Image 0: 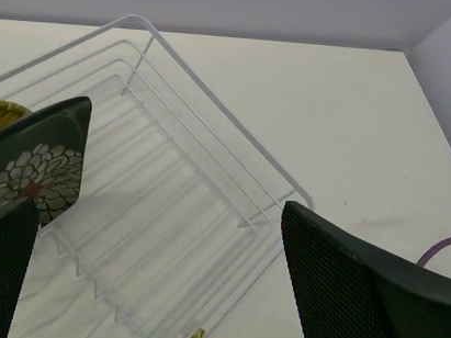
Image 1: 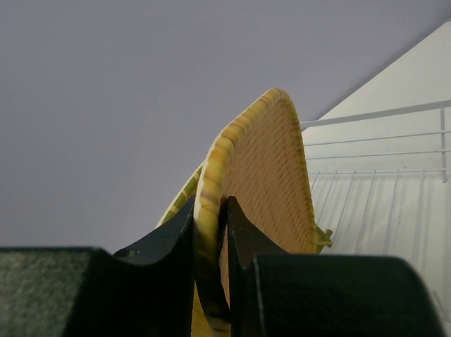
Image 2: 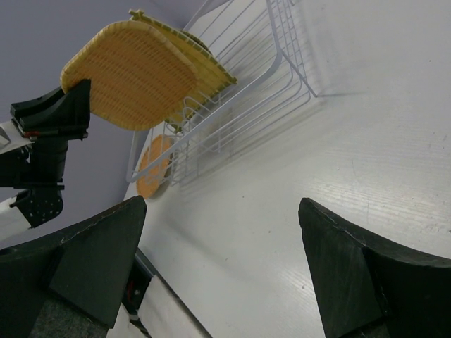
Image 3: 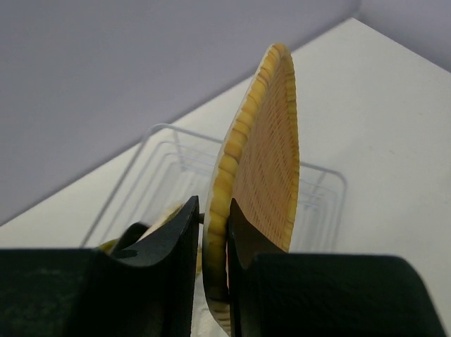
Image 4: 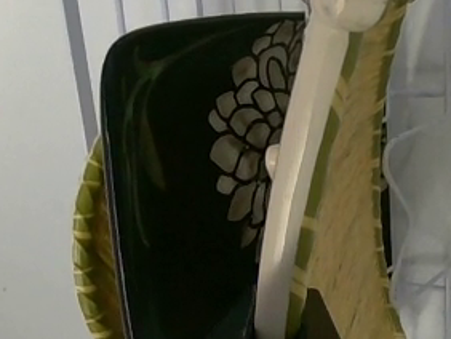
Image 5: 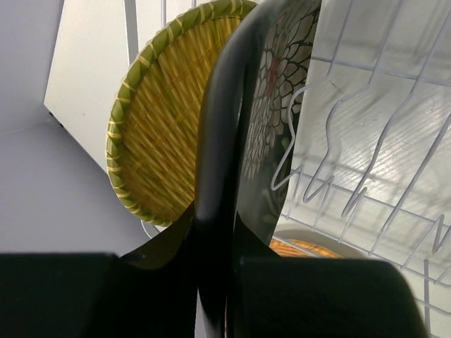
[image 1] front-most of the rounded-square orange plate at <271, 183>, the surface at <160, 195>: The rounded-square orange plate at <271, 183>
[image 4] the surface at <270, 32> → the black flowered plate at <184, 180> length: 7 centimeters
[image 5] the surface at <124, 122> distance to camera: 16 centimeters
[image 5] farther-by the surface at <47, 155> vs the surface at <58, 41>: 11 centimeters
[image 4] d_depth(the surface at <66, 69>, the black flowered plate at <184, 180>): 24 centimeters
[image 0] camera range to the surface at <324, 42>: 80 centimeters
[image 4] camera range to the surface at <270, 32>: 25 centimeters
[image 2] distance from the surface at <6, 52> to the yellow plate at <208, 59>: 58 centimeters
